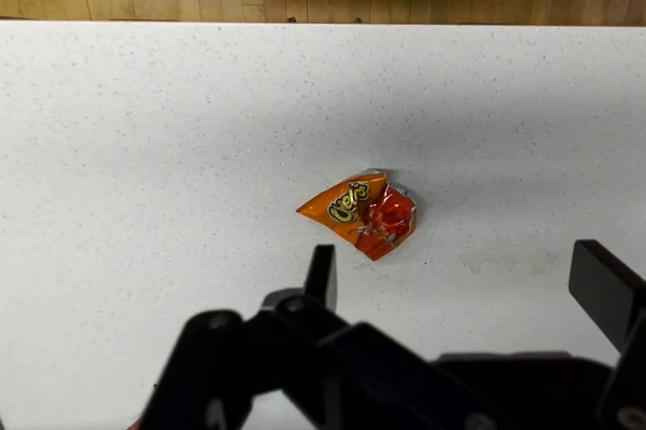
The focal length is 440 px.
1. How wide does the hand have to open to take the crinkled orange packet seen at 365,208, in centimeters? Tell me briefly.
The width across the crinkled orange packet seen at 365,208 works out to 10.6 cm.
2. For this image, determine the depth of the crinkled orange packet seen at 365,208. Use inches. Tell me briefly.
The distance from the camera to the crinkled orange packet seen at 365,208 is 19.5 in.
